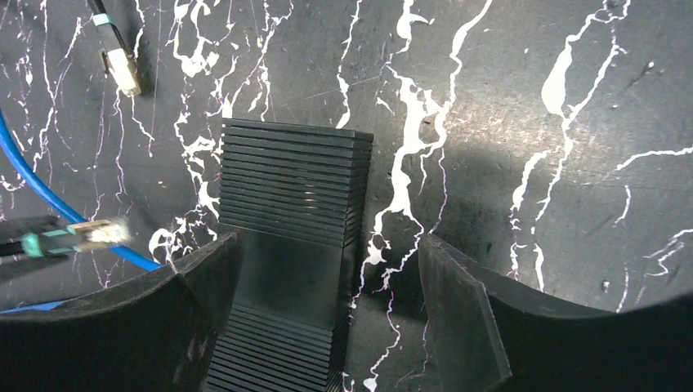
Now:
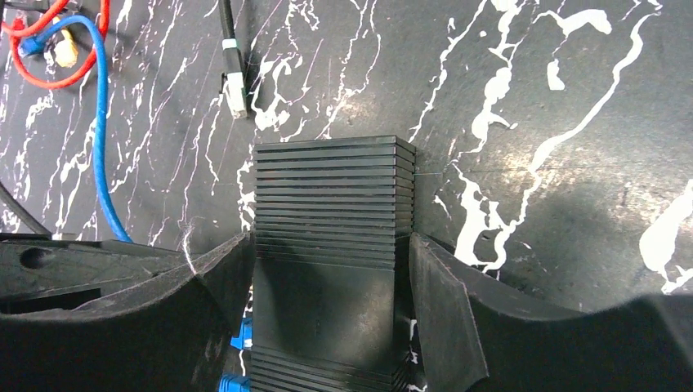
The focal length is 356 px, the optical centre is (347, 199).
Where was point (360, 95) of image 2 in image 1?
[288, 21]
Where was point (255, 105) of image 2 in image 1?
[178, 53]
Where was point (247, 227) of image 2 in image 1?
[199, 179]
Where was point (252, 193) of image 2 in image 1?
[196, 142]
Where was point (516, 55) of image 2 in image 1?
out of view
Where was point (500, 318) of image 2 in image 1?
on the gripper
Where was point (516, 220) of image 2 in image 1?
[448, 101]
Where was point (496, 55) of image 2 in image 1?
out of view
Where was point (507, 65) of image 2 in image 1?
out of view
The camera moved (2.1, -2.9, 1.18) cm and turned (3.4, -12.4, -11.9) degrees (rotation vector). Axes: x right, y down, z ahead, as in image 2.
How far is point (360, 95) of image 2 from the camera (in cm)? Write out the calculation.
Match in image 1: (288, 21)
Lens distortion: small
Without the rotation = (288, 21) rotated by (-3.4, 12.4, 11.9) degrees = (400, 47)
Parallax in y = 47 − 95 = -48 px
Pixels from centre = 47 − 199 = -152 px
Depth = (focal length × move down − pixels from centre × move ahead) / parallax = (356 × (-2.9) − (-152) × 1.18) / (-48) = (-1032.4 − (-179.36)) / (-48) = -853.04 / (-48) = 17.8 cm
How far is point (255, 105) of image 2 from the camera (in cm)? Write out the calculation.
Match in image 1: (178, 53)
Lens distortion: small
Without the rotation = (178, 53) rotated by (-3.4, 12.4, 11.9) degrees = (295, 64)
Parallax in y = 64 − 105 = -41 px
Pixels from centre = 64 − 199 = -135 px
Depth = (focal length × move down − pixels from centre × move ahead) / parallax = (356 × (-2.9) − (-135) × 1.18) / (-41) = (-1032.4 − (-159.3)) / (-41) = -873.1 / (-41) = 21.3 cm
